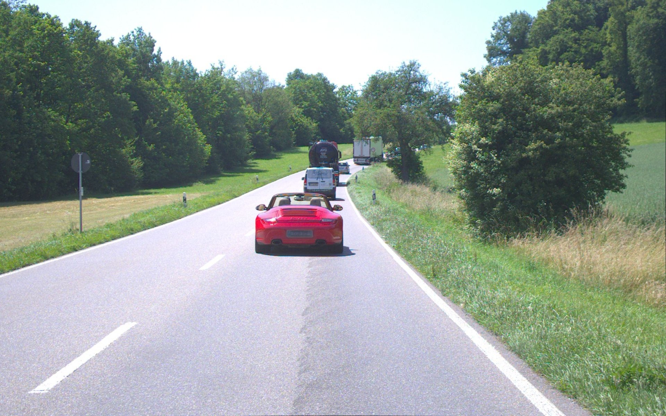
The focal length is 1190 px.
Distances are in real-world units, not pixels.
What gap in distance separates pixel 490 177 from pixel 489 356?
24051mm

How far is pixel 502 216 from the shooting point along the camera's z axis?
3410 centimetres

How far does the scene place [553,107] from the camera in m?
34.4

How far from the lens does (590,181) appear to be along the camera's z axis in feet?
114

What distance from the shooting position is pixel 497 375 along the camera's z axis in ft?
31.5

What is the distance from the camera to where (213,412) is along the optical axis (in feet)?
26.3

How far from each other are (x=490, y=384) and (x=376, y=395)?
40.5 inches

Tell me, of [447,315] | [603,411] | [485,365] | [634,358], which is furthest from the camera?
[447,315]

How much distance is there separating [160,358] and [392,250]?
52.0 ft

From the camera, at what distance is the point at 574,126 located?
32.9 metres

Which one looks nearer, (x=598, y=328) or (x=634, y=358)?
(x=634, y=358)

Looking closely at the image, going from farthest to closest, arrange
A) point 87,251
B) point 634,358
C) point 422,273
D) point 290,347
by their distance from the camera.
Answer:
point 87,251 → point 422,273 → point 290,347 → point 634,358

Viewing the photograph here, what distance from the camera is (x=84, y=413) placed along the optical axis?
313 inches

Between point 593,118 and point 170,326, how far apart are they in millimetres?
23706

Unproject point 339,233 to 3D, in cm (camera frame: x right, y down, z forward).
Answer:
(16, 58, 2334)

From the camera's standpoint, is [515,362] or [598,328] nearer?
[515,362]

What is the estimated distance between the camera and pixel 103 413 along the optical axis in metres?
8.03

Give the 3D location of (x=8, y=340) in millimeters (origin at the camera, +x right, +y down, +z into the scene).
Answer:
(-3197, 1355, 11803)

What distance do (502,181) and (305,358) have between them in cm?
2411

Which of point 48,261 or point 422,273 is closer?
point 422,273

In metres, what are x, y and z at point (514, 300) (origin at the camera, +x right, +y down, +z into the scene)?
(2.13, 1.11, 13.76)

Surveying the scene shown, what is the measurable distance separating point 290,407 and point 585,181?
2756 cm

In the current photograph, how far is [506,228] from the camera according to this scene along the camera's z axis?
34.1 metres
